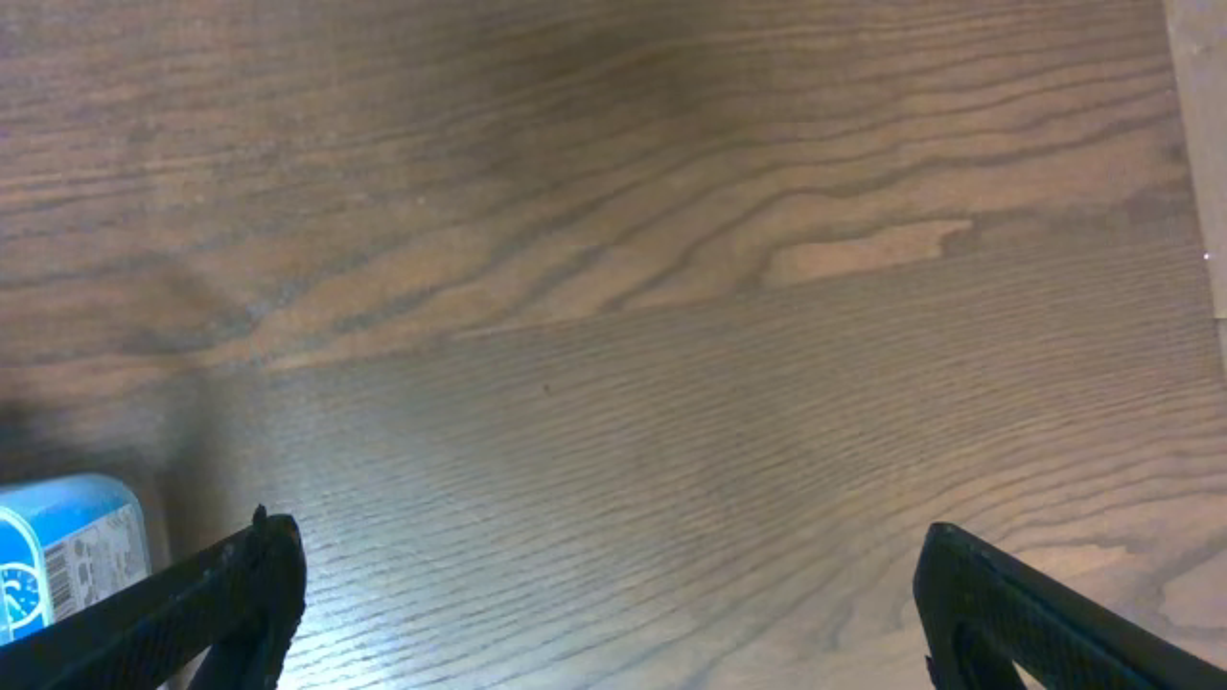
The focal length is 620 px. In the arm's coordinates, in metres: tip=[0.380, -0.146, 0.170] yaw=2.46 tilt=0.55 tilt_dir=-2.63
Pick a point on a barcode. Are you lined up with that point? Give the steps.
Barcode: at (58, 554)
Where the gripper would land: (516, 454)
Offset right in the picture ≈ -0.147 m
Offset up in the picture ≈ -0.027 m
Picture right, in the arm's axes = (cos(yaw), sin(yaw)) = (cos(2.46), sin(2.46)) = (-0.777, 0.630)
Picture up, in the arm's axes = (-sin(yaw), cos(yaw)) = (-0.630, -0.777)
Move = offset right · picture right + offset up · picture up = -0.147 · (-0.777, 0.630) + (-0.027) · (-0.630, -0.777) = (0.131, -0.072) m
Target = tip + move = (0.380, -0.146) + (0.131, -0.072) = (0.511, -0.218) m
Length of the move = √(0.131² + (-0.072)²) = 0.149 m
Lined up (within 0.02 m)? 0.149 ≥ 0.02, so no
